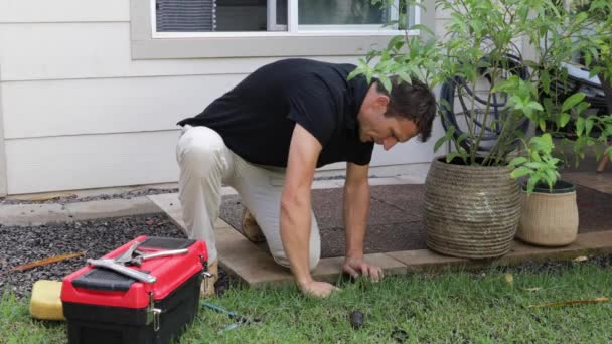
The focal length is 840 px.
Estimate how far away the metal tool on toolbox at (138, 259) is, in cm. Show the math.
Endpoints: (87, 262), (188, 249)
Actual size ≈ 33.7 cm
Size in pixels = √((188 − 87)² + (262 − 249)²) = 102 px
Depth = focal length × actual size / size in pixels = 840 × 33.7 / 102 = 277.5 cm
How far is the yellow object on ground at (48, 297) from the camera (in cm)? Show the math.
Endpoints: (46, 279), (46, 320)
Actual size ≈ 14.7 cm
Size in pixels = 320 − 279 = 41 px
Depth = focal length × actual size / size in pixels = 840 × 14.7 / 41 = 301.2 cm
